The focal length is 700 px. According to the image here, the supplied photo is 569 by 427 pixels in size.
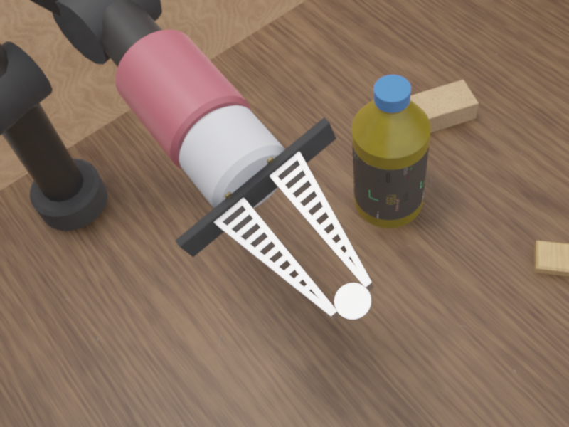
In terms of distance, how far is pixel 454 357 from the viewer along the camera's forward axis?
0.612 meters

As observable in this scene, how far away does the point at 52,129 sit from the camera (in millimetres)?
647

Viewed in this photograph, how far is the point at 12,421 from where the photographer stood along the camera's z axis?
0.623 m

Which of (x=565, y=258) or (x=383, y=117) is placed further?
(x=565, y=258)

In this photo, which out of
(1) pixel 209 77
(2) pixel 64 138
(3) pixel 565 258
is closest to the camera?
(1) pixel 209 77

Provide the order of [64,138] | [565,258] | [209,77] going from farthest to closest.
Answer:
[64,138] → [565,258] → [209,77]

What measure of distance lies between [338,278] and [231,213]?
0.252 meters

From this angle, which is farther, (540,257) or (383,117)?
(540,257)

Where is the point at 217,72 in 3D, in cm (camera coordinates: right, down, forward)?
(-4.5, -9.4, 47.0)

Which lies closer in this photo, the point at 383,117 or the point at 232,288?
the point at 383,117

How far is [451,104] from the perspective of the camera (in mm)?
734

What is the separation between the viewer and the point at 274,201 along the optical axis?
2.368 feet

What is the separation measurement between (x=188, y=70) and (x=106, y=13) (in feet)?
0.310

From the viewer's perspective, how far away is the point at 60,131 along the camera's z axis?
1.164m

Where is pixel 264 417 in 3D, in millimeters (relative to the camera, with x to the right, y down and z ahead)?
(-17, 175, 601)

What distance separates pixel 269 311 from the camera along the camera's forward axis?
0.655 meters

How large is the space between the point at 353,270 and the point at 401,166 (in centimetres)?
22.3

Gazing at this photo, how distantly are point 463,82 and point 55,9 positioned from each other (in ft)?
1.408

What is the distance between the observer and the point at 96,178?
719 mm

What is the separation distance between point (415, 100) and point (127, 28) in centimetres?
35.2

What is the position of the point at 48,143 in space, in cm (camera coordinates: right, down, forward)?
(-21.7, -6.4, 64.4)

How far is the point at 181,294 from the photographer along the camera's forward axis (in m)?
0.674

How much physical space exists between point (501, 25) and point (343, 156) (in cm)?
26.3
